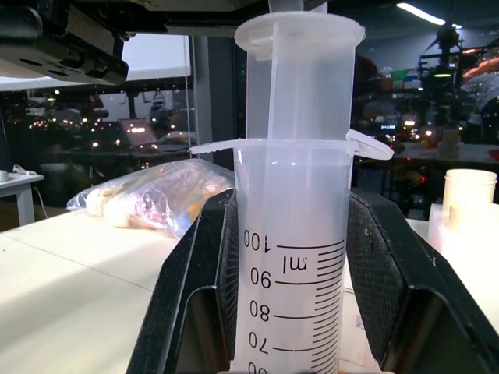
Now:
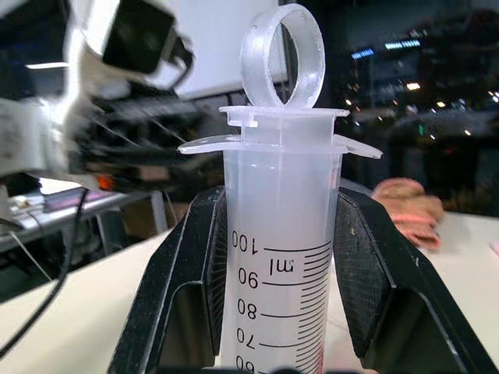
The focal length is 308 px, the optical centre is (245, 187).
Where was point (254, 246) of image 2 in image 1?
moved
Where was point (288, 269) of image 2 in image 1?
moved
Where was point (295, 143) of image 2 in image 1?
moved
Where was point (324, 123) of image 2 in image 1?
moved
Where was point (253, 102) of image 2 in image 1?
moved
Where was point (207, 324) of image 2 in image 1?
on the gripper
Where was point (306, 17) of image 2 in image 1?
moved
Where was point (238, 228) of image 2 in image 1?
moved
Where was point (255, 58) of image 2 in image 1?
moved
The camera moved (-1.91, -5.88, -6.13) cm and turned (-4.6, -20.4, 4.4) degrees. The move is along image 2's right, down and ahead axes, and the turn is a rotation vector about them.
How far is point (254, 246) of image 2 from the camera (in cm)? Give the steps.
Same point in image 1: it moved, so can't triangulate
Depth by eye ≈ 8.8 cm
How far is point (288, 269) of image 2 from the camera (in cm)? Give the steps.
Same point in image 1: it moved, so can't triangulate
Depth by eye ≈ 8.7 cm
